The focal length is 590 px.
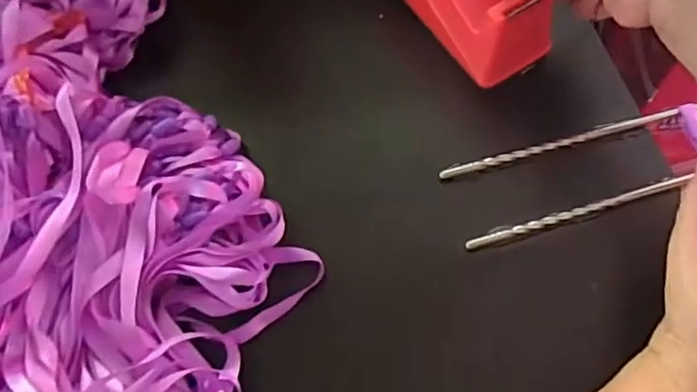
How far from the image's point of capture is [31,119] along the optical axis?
0.372m

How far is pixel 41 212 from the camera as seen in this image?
0.358m

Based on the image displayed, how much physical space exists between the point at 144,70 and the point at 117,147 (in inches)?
8.27

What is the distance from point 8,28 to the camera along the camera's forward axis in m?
0.395

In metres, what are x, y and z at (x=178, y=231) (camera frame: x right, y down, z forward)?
(-0.096, 0.020, 0.357)

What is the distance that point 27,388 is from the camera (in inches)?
12.37

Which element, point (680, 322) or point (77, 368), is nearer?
point (680, 322)

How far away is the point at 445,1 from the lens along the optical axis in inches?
15.04

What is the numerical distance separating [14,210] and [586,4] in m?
0.365

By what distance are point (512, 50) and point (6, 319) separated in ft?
1.073

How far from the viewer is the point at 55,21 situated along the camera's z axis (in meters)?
0.416

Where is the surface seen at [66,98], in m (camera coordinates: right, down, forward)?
(-0.162, -0.057, 0.365)

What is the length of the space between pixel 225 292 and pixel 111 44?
0.701 ft

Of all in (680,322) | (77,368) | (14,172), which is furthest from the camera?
(14,172)

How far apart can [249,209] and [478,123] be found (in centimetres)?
20.4

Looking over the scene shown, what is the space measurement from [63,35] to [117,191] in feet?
0.442

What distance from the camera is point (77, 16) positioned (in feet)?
1.390

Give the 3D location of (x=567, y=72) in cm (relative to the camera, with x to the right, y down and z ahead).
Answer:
(16.2, -9.1, 41.6)

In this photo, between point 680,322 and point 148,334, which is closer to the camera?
point 680,322

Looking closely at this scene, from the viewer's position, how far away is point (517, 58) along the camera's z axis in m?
0.378

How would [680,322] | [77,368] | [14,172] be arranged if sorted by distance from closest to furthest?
[680,322] → [77,368] → [14,172]

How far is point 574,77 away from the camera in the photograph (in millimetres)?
415
